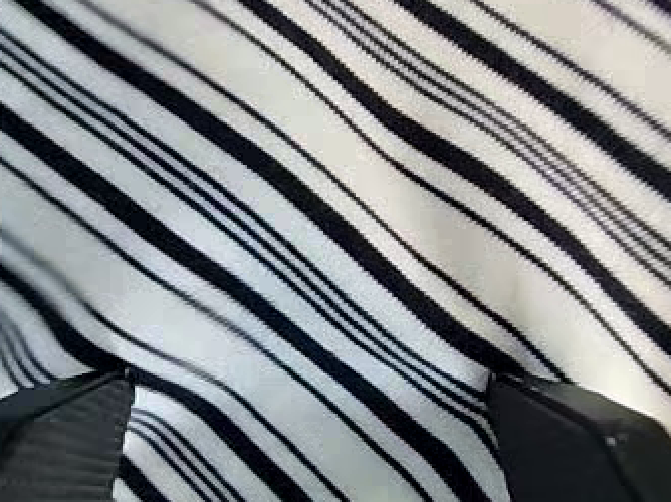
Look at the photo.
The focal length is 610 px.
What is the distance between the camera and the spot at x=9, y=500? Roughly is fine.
0.06 m
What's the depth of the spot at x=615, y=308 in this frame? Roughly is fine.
0.10 m
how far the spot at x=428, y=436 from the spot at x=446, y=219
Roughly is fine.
0.04 m
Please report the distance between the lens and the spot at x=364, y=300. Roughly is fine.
0.10 m
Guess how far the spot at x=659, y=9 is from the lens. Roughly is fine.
0.10 m
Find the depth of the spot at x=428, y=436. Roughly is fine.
0.10 m
